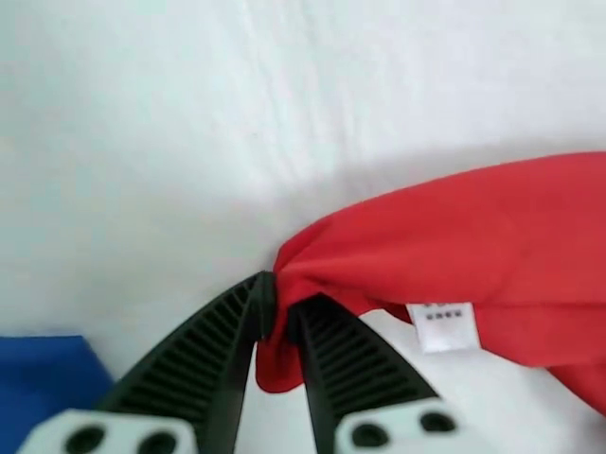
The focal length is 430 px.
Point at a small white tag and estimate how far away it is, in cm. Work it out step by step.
Location: (447, 328)
Edge pixels: (416, 329), (475, 324)
Size in pixels = √((475 − 416)² + (329 − 324)²) = 59 px
Real size ≈ 1.8 cm
Depth = focal length × real size / size in pixels = 430 × 1.8 / 59 = 13.1 cm
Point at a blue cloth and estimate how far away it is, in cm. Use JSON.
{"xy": [51, 375], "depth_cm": 15.6}
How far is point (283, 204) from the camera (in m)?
0.138
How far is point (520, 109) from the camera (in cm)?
12.3
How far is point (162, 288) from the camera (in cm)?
15.1
